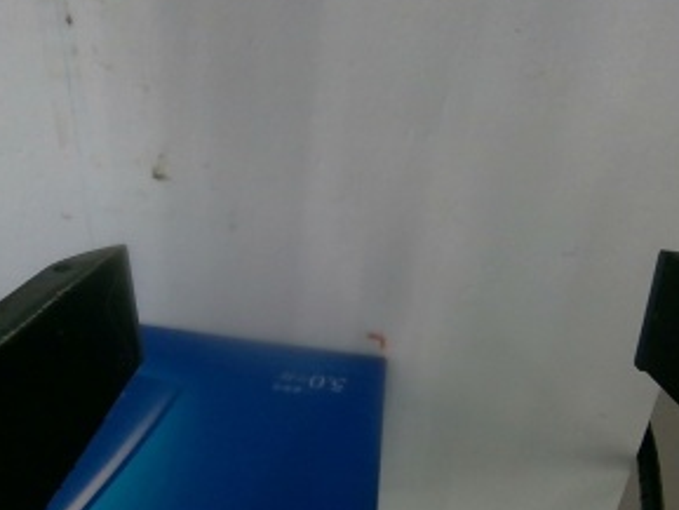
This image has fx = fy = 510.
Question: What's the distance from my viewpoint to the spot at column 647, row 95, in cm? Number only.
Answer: 20.7

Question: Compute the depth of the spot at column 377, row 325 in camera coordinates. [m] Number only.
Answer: 0.262

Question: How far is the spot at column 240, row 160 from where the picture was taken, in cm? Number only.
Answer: 23.6

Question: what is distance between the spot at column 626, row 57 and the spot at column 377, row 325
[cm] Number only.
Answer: 16.1

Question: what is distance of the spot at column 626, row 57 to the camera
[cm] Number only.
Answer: 20.2

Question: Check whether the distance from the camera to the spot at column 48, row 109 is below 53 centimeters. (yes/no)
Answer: yes

